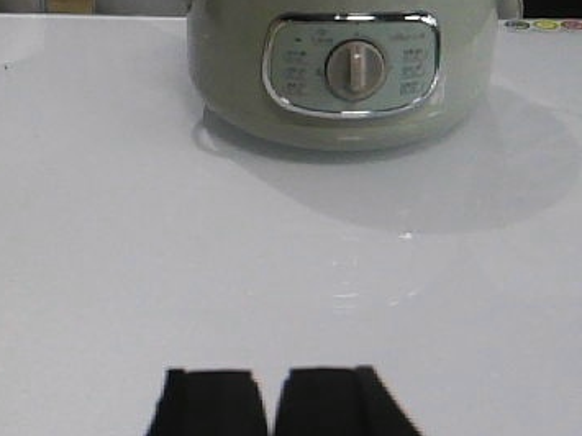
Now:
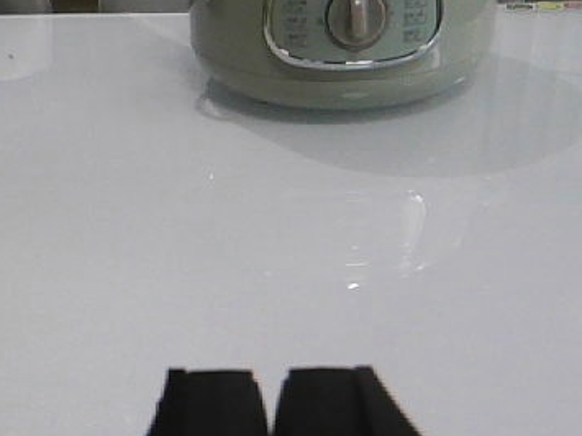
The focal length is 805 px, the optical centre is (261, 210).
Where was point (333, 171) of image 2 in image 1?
[327, 222]
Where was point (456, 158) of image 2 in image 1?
[448, 210]
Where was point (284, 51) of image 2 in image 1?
[283, 99]
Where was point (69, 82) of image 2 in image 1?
[65, 101]
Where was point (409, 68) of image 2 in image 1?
[405, 116]
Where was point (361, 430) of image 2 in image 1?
on the gripper
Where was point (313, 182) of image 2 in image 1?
[308, 236]
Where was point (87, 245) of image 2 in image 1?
[85, 303]
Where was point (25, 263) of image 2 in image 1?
[24, 323]
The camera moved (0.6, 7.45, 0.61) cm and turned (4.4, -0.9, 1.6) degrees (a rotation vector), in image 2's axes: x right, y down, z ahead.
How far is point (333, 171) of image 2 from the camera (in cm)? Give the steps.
In image 1: (327, 222)
Lens distortion: small
Without the rotation = (327, 222) rotated by (-4.4, 0.9, -1.6) degrees = (341, 282)
Shift in y = 282 − 171 = 111 px
Pixels from centre = 282 − 210 = 72 px
Depth = (focal length × move down − pixels from centre × move ahead) ÷ shift = (805 × 7.45 − 72 × 0.61) ÷ 111 = (5997.25 − 43.92) ÷ 111 = 5953.33 ÷ 111 = 53.6 cm
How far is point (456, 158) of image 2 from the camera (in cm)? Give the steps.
In image 1: (448, 210)
Lens distortion: small
Without the rotation = (448, 210) rotated by (-4.4, 0.9, -1.6) degrees = (463, 267)
Shift in y = 267 − 158 = 109 px
Pixels from centre = 267 − 210 = 57 px
Depth = (focal length × move down − pixels from centre × move ahead) ÷ shift = (805 × 7.45 − 57 × 0.61) ÷ 109 = (5997.25 − 34.77) ÷ 109 = 5962.48 ÷ 109 = 54.7 cm
